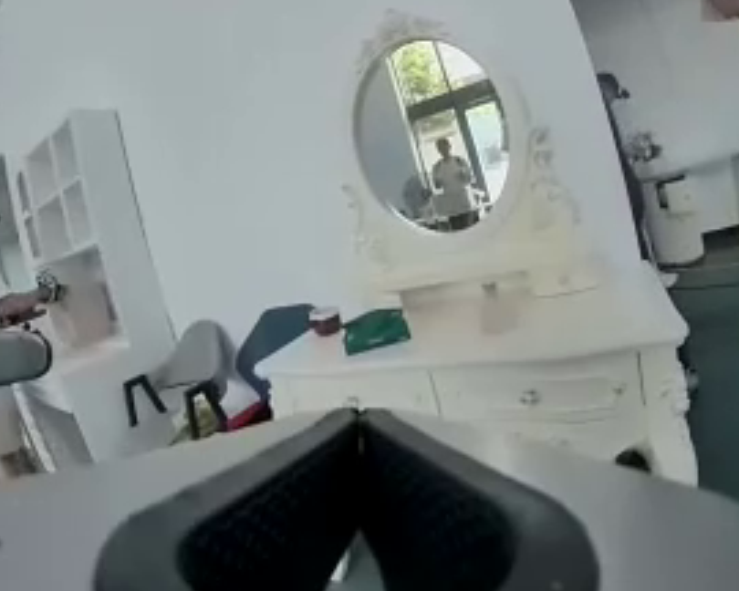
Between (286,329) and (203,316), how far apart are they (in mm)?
521

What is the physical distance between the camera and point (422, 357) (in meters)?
0.869

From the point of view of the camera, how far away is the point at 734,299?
2.048 meters

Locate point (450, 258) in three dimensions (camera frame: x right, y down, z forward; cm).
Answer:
(23.0, -10.1, 116.5)

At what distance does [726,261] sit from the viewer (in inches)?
99.55

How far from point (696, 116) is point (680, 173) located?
0.491 meters

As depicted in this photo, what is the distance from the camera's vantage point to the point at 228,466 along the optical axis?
3.37 inches

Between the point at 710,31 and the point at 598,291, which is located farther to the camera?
the point at 710,31

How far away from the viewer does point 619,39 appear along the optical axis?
265.1 centimetres

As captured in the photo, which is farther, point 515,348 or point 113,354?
point 113,354

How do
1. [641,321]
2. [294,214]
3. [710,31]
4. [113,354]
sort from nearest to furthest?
1. [641,321]
2. [294,214]
3. [113,354]
4. [710,31]

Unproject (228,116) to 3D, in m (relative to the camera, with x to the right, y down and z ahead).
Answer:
(-0.535, -0.653, 1.394)

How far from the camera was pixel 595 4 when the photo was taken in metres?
2.619

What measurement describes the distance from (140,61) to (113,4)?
447 mm

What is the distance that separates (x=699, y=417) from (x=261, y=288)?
1821 mm

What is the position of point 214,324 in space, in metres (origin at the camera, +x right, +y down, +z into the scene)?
(-0.663, 0.139, 1.755)

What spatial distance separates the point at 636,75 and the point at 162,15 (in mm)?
3442

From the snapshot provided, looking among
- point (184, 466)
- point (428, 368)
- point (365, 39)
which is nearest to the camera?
point (184, 466)

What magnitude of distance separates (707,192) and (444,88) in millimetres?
3110

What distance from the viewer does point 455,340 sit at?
0.900 metres

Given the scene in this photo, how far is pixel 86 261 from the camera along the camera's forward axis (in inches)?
68.98

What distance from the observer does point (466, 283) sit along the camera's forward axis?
43.15 inches

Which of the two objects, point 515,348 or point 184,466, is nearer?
point 184,466
